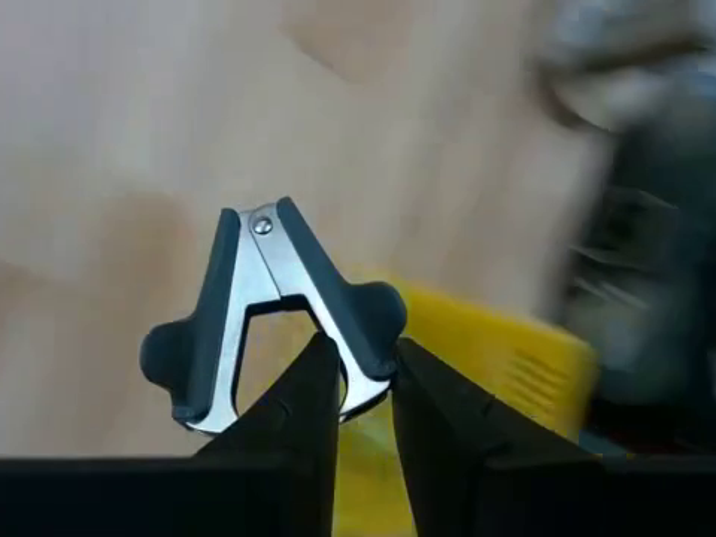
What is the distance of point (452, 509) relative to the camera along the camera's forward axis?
0.221ft

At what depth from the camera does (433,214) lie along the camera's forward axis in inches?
11.17

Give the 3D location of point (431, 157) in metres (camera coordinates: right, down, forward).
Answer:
(0.041, -0.063, 0.280)

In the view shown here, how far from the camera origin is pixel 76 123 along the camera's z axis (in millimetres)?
190

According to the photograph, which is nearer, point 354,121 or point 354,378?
point 354,378

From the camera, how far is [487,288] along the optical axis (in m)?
0.311

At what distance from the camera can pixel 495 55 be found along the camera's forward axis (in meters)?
0.295

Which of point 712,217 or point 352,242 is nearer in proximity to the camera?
point 352,242

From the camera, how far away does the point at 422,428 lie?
0.078 metres

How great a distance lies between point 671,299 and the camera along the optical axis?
1.093 feet

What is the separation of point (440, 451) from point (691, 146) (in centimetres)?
37.5

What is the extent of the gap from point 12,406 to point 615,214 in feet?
1.247

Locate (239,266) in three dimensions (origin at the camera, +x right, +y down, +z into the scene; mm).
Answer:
(-30, -1, 120)

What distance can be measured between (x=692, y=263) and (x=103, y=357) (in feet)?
1.190

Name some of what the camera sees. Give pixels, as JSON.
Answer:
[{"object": "dark staple remover", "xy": [264, 319]}]

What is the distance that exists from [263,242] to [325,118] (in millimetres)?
143

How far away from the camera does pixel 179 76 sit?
0.208 meters

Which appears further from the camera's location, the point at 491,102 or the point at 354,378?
the point at 491,102
